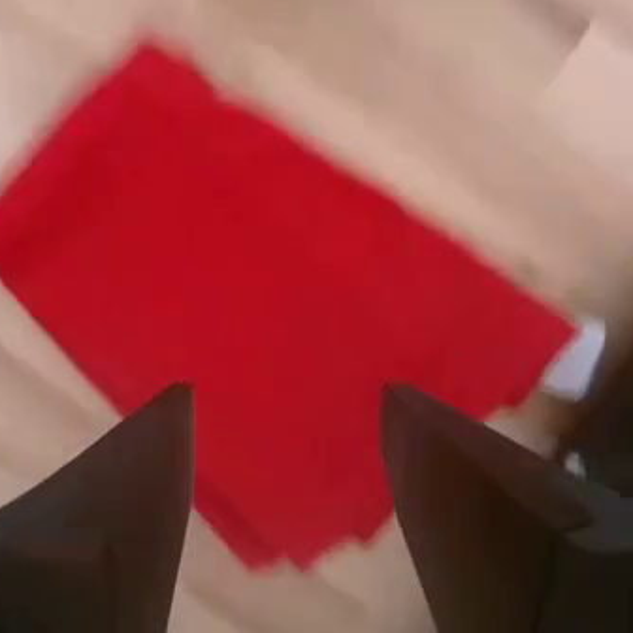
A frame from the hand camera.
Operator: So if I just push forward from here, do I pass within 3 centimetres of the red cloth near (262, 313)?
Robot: no
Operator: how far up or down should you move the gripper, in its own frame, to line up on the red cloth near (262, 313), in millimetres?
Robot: Shift 44 millimetres down.
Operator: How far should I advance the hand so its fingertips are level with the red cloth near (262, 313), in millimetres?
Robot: The red cloth near (262, 313) is 152 millimetres ahead.
